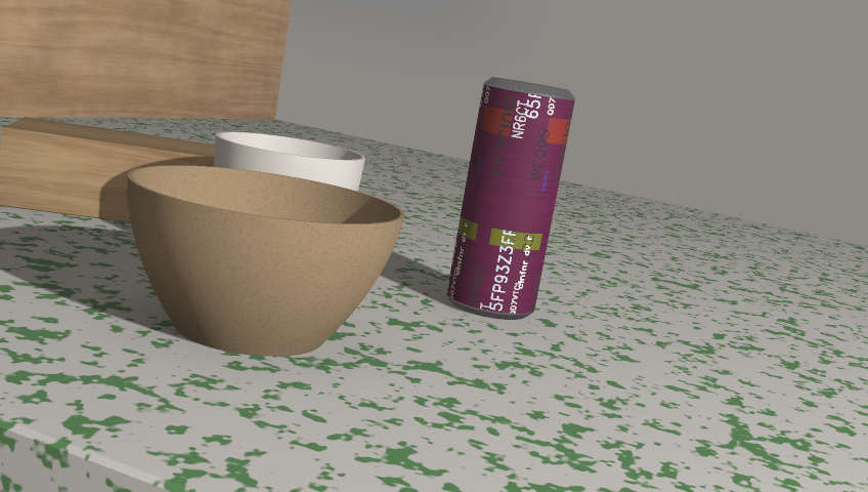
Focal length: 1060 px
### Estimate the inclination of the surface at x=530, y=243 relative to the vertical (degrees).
0

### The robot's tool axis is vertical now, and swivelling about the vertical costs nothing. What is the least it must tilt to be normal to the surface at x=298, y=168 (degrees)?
87

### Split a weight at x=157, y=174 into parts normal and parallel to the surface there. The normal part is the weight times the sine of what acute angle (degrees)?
5

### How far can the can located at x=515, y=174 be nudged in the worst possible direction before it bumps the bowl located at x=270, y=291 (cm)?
9

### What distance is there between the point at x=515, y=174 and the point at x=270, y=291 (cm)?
19

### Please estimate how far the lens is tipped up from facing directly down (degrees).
79

